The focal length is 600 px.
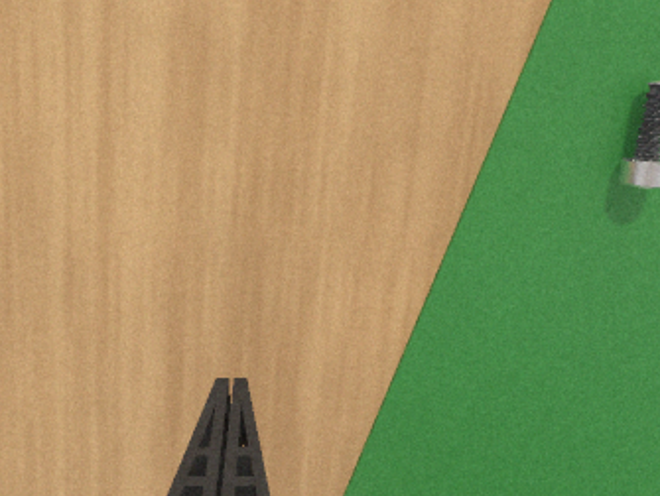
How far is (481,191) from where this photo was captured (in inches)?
5.61

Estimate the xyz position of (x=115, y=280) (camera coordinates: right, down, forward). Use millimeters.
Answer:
(-52, 8, 141)

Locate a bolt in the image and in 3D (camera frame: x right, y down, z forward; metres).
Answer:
(651, 142), at (0.070, -0.023, 0.136)

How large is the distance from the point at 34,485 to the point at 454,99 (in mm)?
144

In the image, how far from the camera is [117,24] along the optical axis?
0.406 ft

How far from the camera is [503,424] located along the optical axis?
0.531 feet

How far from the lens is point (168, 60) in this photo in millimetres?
127

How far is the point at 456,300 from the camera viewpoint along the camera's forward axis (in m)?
0.150

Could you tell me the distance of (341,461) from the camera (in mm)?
163

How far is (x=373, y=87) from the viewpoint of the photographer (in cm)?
13.4

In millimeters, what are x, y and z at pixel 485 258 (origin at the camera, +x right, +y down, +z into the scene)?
(37, 2, 148)

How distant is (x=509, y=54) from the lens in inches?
5.31
